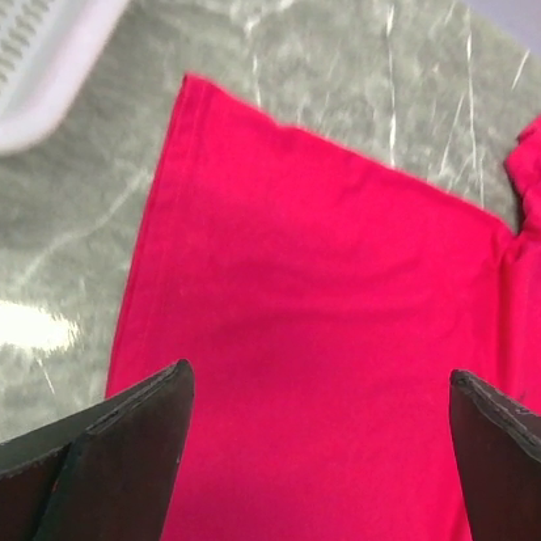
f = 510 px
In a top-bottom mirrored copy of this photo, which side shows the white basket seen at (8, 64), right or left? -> Left
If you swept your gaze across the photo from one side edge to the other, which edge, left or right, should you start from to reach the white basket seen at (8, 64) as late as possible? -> Right
